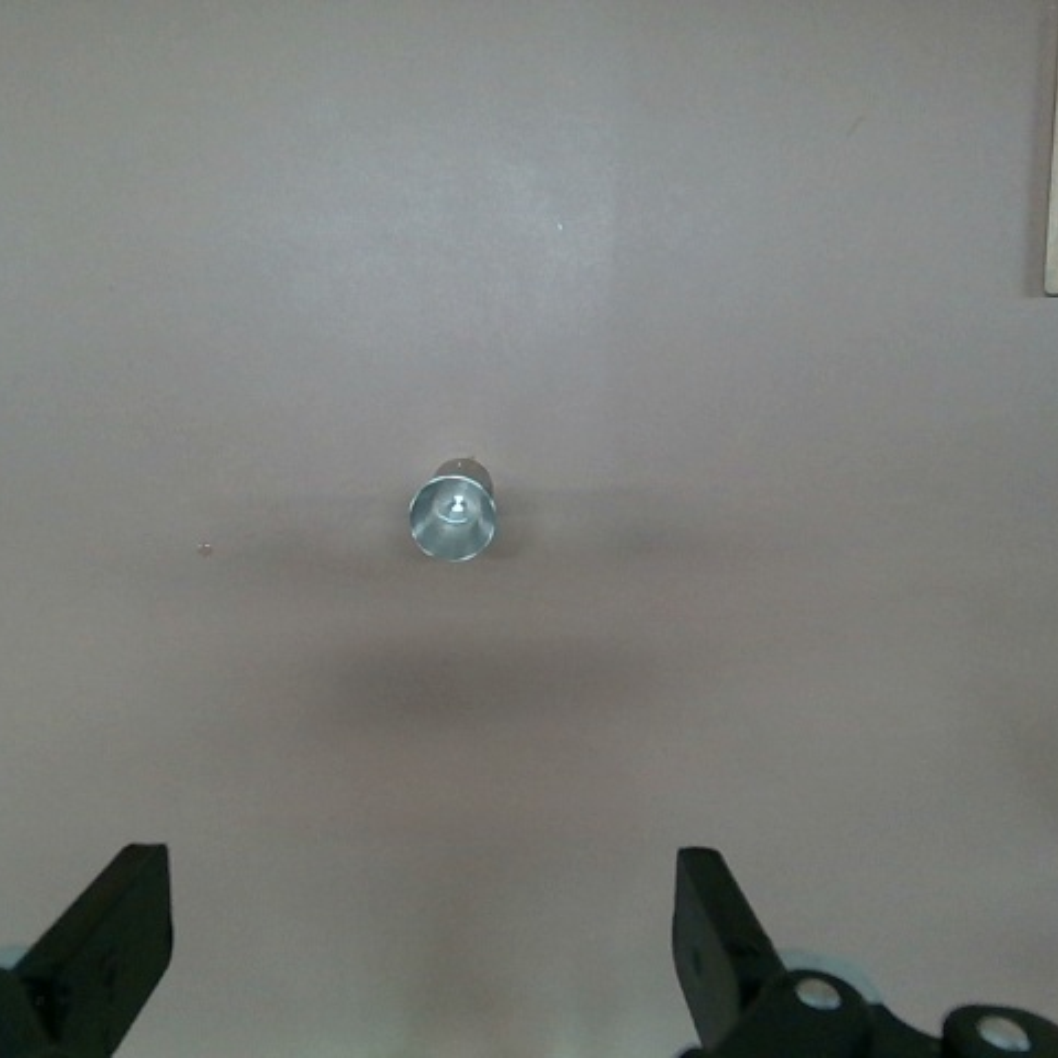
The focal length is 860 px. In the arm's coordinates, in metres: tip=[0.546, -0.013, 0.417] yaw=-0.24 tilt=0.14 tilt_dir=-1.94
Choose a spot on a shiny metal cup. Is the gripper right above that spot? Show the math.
Shiny metal cup: at (452, 508)
Where the gripper would land: (473, 520)
Error right in the image ≈ -0.012 m
Error up in the image ≈ 0.006 m
Image right, in the arm's axes = (cos(yaw), sin(yaw)) = (cos(-0.24), sin(-0.24)) = (0.971, -0.238)
Image up, in the arm's axes = (-sin(yaw), cos(yaw)) = (0.238, 0.971)
Move = error right × image right + error up × image up = -0.012 × (0.971, -0.238) + 0.006 × (0.238, 0.971) = (-0.010, 0.009) m
Target = tip + move = (0.546, -0.013) + (-0.010, 0.009) = (0.536, -0.004) m
Length of the move = √((-0.010)² + 0.009²) = 0.013 m
Lined up (within 0.02 m)? 0.013 < 0.02, so yes
